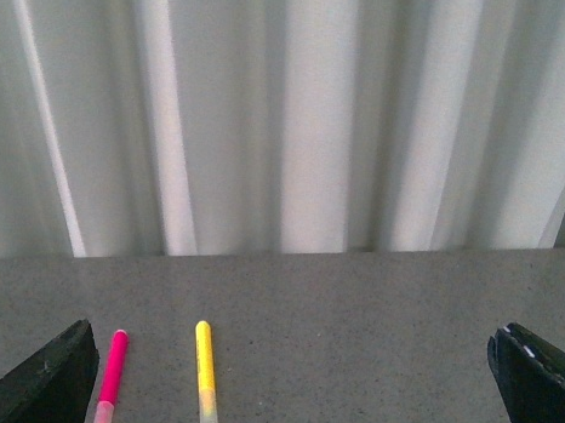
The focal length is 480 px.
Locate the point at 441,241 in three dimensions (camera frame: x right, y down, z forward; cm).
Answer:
(22.3, 4.3, 69.3)

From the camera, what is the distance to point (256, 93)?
23.52 inches

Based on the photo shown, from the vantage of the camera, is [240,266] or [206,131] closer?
[206,131]

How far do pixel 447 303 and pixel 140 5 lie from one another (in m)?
0.484

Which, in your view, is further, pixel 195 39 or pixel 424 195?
pixel 424 195

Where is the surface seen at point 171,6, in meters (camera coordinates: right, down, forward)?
(-0.115, -0.213, 0.500)

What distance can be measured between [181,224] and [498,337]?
56.9cm

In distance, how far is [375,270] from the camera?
63.4cm

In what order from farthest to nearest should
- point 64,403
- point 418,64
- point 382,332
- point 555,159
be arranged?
point 555,159
point 418,64
point 382,332
point 64,403

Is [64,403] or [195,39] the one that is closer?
[64,403]

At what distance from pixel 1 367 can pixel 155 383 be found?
0.161 metres

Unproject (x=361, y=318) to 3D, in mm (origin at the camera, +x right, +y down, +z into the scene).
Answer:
(89, 120, 546)

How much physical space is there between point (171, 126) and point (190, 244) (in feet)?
0.554

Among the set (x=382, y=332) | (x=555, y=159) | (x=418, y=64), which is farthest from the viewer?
(x=555, y=159)

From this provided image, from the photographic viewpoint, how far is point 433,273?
633 mm

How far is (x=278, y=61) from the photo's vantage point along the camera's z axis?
1.878 feet

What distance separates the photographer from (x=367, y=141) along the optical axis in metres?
0.632

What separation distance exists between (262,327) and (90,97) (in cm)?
33.7

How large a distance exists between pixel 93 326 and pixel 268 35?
386 mm

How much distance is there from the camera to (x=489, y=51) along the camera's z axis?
579 mm

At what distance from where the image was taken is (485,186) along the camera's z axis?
68.1 centimetres

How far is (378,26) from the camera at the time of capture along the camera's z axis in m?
0.564

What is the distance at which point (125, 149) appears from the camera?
2.030 ft
